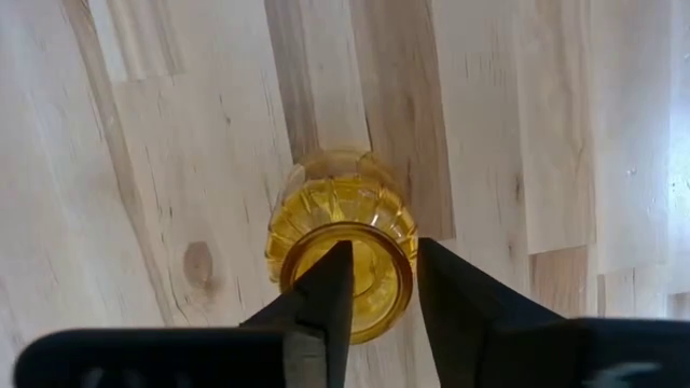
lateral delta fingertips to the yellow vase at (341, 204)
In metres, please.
left 0.014 metres

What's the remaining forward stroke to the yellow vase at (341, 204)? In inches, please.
0.6 inches

